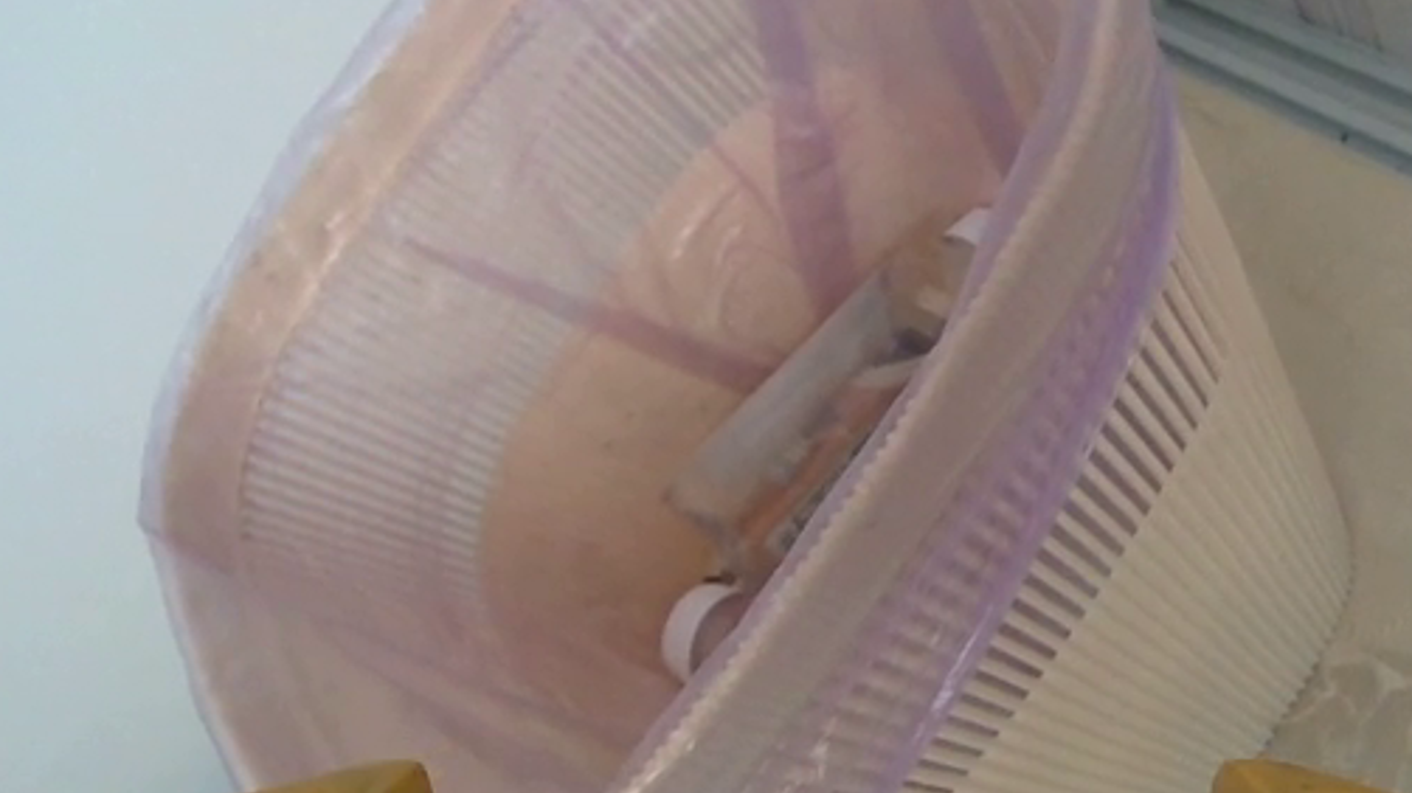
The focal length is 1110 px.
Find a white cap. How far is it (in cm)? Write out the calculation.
Position in the image: (696, 605)
Opposite edges: (667, 666), (718, 582)
Apparent span = sqrt((718 - 667)^2 + (666 - 582)^2) = 98 px
Physical span ≈ 3.6 cm
Distance = focal length * physical span / apparent span = 1110 * 3.6 / 98 = 40.8 cm
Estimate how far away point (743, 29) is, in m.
0.355
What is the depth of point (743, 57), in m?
0.366
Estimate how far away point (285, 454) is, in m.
0.332
